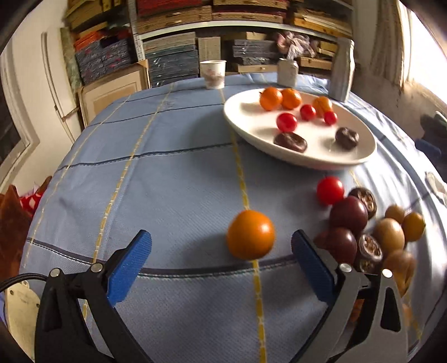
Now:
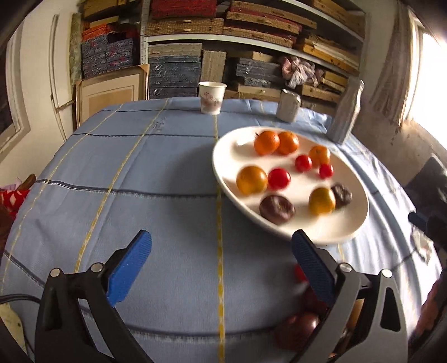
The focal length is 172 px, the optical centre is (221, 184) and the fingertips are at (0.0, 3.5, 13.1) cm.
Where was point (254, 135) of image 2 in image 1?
[258, 94]
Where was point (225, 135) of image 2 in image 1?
[232, 96]
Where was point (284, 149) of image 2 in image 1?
[288, 103]
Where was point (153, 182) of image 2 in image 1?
[173, 143]
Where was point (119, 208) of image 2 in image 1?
[143, 168]
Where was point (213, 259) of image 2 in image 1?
[237, 192]
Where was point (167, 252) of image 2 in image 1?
[192, 193]
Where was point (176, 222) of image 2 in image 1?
[198, 167]
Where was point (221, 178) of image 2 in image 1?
[234, 123]
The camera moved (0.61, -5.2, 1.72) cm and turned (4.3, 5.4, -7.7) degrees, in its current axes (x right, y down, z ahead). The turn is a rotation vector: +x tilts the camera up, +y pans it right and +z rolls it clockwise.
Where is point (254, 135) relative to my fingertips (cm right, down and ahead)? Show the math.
In image 1: (258, 94)
Lens distortion: too large to triangulate
Depth ≈ 30.9 cm
Right of the camera ≈ 6.3 cm
Down from the camera ≈ -9.2 cm
From the fingertips = (right, down, depth) − fingertips = (6.3, -9.2, 30.9) − (0.0, 3.5, 13.1) = (6.3, -12.7, 17.8) cm
Between the fingers? no
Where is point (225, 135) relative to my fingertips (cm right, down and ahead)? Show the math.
In image 1: (232, 96)
Lens distortion: too large to triangulate
Depth ≈ 26.9 cm
Right of the camera ≈ 0.7 cm
Down from the camera ≈ -7.8 cm
From the fingertips = (right, down, depth) − fingertips = (0.7, -7.8, 26.9) − (0.0, 3.5, 13.1) = (0.7, -11.3, 13.8) cm
Between the fingers? no
